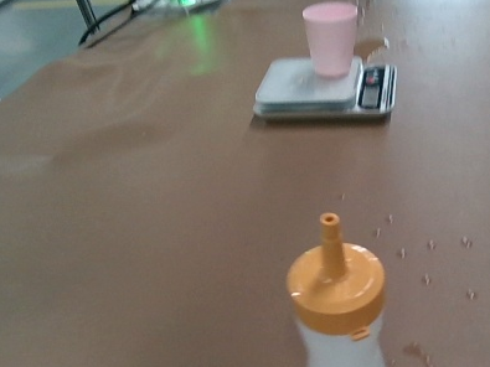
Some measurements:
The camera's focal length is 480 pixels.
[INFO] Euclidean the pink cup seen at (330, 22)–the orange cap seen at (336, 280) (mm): 504
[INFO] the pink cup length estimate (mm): 100
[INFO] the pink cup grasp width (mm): 66
